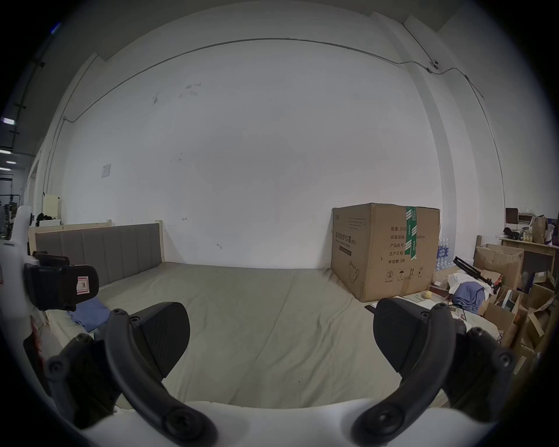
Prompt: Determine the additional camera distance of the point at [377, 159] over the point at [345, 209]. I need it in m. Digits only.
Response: 0.26

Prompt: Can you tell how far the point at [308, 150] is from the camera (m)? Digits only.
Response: 1.28

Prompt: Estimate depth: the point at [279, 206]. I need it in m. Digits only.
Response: 1.30

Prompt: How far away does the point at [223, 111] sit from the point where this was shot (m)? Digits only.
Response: 1.26

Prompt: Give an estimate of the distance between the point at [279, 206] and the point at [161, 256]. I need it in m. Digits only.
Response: 1.16

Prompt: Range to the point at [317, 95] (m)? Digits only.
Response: 1.25

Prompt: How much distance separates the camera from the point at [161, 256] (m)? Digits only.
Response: 1.25

